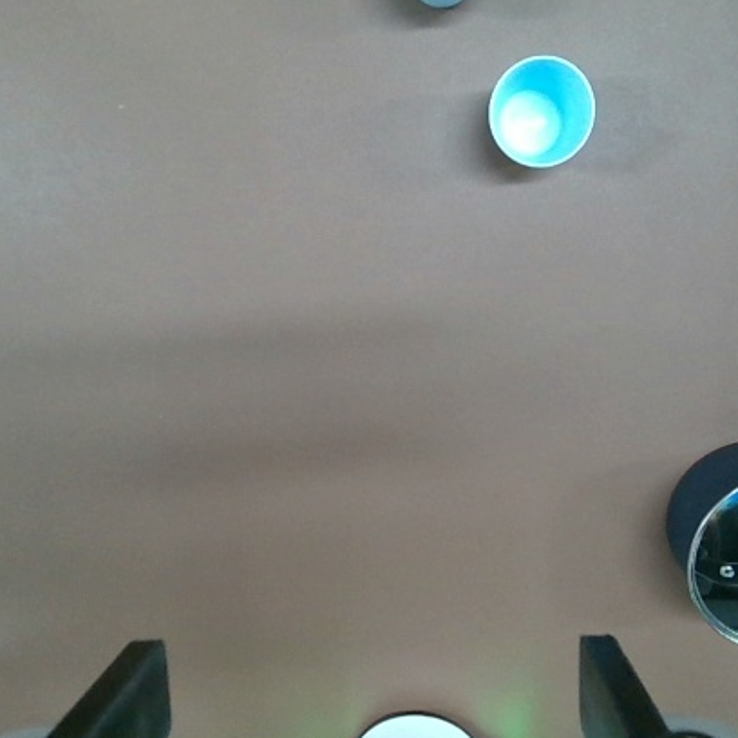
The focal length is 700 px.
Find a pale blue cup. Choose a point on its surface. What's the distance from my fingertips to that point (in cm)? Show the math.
Where the fingertips would meet: pixel (376, 646), depth ~ 16.4 cm
Pale blue cup: pixel (539, 100), depth ~ 56.7 cm
Ahead = object depth - fingertip depth = 56.7 - 16.4 = 40.3 cm
Right of the fingertips ~ 10.6 cm
Down from the fingertips ~ -29.7 cm
Total distance = sqrt(ahead**2 + right**2 + down**2) = sqrt(40.3**2 + 10.6**2 + (-29.7)**2) = 51.2 cm
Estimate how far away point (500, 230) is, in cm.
60.9
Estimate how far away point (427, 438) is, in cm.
65.6
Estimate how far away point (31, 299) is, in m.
0.640
